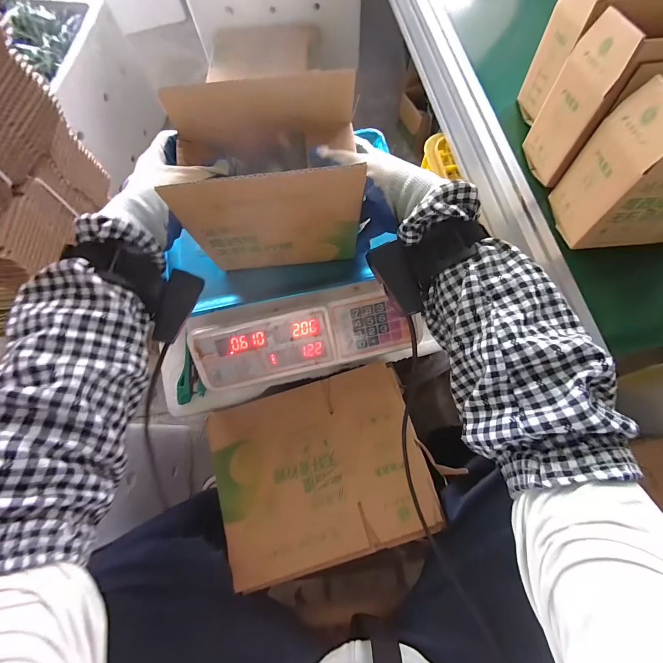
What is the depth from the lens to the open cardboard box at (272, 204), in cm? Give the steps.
Edge pixels: (157, 192), (363, 191)
Real span parallel to the image plane ≈ 22.4 cm
Apparent span = √((363 − 157)² + (192 − 191)²) = 206 px
Focal length ≈ 320 px
Distance from the camera = focal length × real span ÷ apparent span = 320 × 22.4 ÷ 206 = 34.8 cm
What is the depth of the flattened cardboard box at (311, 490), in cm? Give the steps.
Edge pixels: (221, 512), (422, 450)
Real span parallel to the image plane ≈ 28.7 cm
Apparent span = √((422 − 221)² + (512 − 450)²) = 210 px
Distance from the camera = focal length × real span ÷ apparent span = 320 × 28.7 ÷ 210 = 43.7 cm
